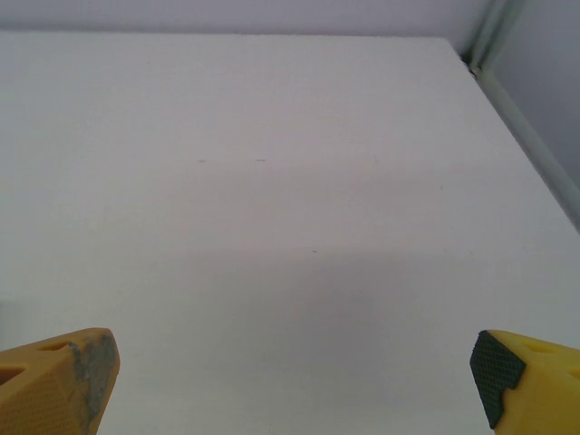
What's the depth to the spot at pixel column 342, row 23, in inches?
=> Somewhere near 18.9 inches.
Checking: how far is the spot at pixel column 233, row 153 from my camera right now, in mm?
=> Roughly 320 millimeters from the viewpoint.
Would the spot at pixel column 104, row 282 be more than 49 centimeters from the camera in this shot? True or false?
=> False
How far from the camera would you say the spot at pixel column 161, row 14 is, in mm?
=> 447 millimeters.
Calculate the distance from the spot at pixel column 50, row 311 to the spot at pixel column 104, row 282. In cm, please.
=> Somewhere around 3.5 centimeters.
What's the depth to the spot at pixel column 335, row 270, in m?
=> The spot at pixel column 335, row 270 sits about 0.254 meters away.
